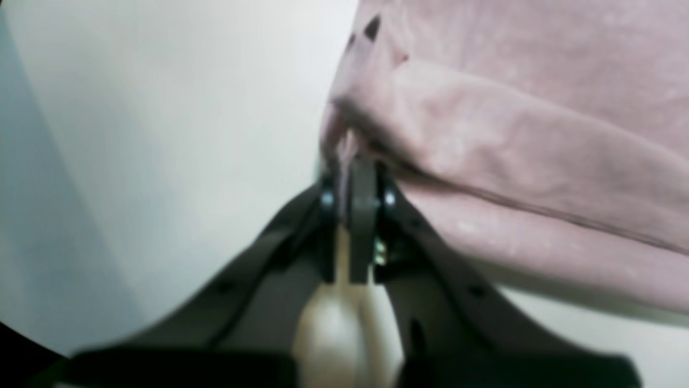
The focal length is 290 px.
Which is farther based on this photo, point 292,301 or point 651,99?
point 651,99

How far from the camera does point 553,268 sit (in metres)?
0.14

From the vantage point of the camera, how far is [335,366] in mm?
165

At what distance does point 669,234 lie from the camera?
145mm

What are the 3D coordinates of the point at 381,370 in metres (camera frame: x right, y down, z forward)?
(0.017, 0.097, 0.164)

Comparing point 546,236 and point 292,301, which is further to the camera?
point 546,236

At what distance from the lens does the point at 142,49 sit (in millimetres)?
165

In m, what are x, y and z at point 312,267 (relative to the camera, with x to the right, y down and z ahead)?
(-0.013, 0.023, 0.097)

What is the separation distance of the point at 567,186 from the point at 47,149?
289mm

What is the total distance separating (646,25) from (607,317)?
15.5cm

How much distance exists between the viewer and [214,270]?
16.8 centimetres

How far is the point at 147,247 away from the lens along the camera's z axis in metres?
0.17

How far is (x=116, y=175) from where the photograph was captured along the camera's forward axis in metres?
0.17

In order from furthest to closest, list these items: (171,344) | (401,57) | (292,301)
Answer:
(401,57)
(292,301)
(171,344)

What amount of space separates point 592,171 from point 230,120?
19.1cm

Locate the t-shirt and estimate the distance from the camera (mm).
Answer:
(512, 108), 141 mm

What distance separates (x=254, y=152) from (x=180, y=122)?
0.05 metres

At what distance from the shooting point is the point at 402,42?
0.461ft
